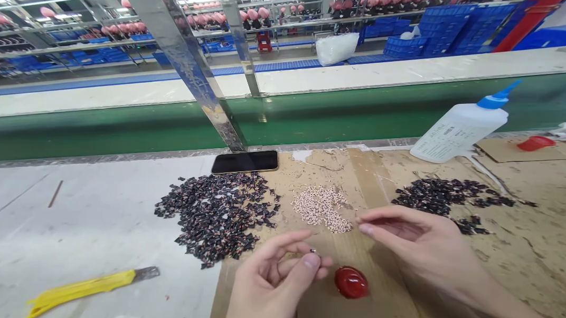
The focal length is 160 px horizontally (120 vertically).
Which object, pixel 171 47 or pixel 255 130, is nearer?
pixel 171 47

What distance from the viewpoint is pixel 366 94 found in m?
0.62

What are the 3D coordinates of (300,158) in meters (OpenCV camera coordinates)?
(0.043, -0.003, 0.404)

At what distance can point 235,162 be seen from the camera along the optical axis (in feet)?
1.46

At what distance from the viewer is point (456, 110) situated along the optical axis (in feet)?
0.90

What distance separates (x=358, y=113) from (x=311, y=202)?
42.9cm

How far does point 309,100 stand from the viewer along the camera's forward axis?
0.63 meters

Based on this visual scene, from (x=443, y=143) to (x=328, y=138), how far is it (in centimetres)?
24.1

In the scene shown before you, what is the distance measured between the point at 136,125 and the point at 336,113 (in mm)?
787

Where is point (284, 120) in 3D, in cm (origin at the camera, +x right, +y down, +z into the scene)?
(0.6, -17.2, 54.1)

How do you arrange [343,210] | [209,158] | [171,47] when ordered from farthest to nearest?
[209,158] > [343,210] > [171,47]

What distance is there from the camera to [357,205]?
31.0cm

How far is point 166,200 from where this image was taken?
13.83 inches

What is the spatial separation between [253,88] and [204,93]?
465mm

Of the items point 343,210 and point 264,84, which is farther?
point 264,84

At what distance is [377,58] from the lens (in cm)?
299.1

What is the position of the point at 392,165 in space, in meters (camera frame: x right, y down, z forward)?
(0.246, 0.019, 0.368)

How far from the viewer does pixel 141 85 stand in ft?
3.12

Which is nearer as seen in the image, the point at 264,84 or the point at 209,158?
the point at 209,158

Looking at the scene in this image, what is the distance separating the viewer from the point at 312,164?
15.31 inches

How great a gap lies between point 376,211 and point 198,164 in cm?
40.6

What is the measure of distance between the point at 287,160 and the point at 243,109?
374mm

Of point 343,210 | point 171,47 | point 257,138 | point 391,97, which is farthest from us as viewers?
point 391,97
